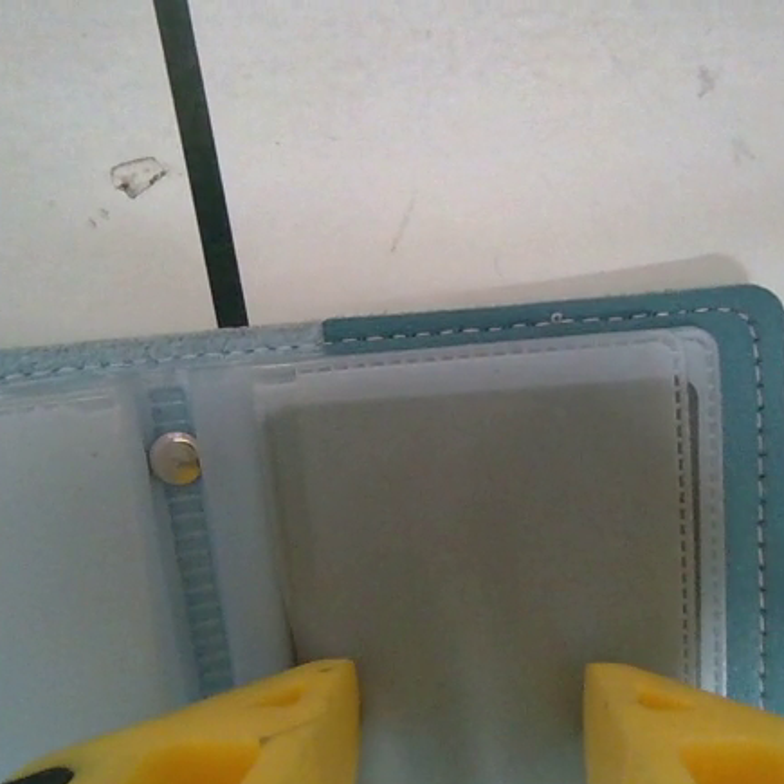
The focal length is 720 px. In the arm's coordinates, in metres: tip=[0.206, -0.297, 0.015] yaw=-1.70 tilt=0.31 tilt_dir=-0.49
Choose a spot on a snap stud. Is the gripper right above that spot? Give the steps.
Snap stud: at (173, 456)
Where the gripper would land: (469, 692)
Gap right in the picture: about -0.037 m
Gap up in the picture: about 0.033 m
Picture right, in the arm's axes = (cos(yaw), sin(yaw)) = (cos(-1.70), sin(-1.70)) = (-0.129, -0.992)
Picture up, in the arm's axes = (-sin(yaw), cos(yaw)) = (0.992, -0.129)
Move = gap right * picture right + gap up * picture up = -0.037 * (-0.129, -0.992) + 0.033 * (0.992, -0.129) = (0.038, 0.032) m
New position = tip + move = (0.206, -0.297) + (0.038, 0.032) = (0.244, -0.265) m
Distance to move = sqrt(0.038^2 + 0.032^2) = 0.050 m
Lined up (within 0.02 m)? 0.050 >= 0.02, so no
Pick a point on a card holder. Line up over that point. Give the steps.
Card holder: at (770, 541)
Where the gripper would land: (469, 692)
Gap right in the picture: about 0.041 m
Gap up in the picture: about 0.019 m
Picture right, in the arm's axes = (cos(yaw), sin(yaw)) = (cos(-1.70), sin(-1.70)) = (-0.129, -0.992)
Picture up, in the arm's axes = (-sin(yaw), cos(yaw)) = (0.992, -0.129)
Move = gap right * picture right + gap up * picture up = 0.041 * (-0.129, -0.992) + 0.019 * (0.992, -0.129) = (0.014, -0.043) m
New position = tip + move = (0.206, -0.297) + (0.014, -0.043) = (0.220, -0.340) m
Distance to move = sqrt(0.014^2 + (-0.043)^2) = 0.045 m
Already lined up (within 0.02 m)? 0.045 >= 0.02, so no
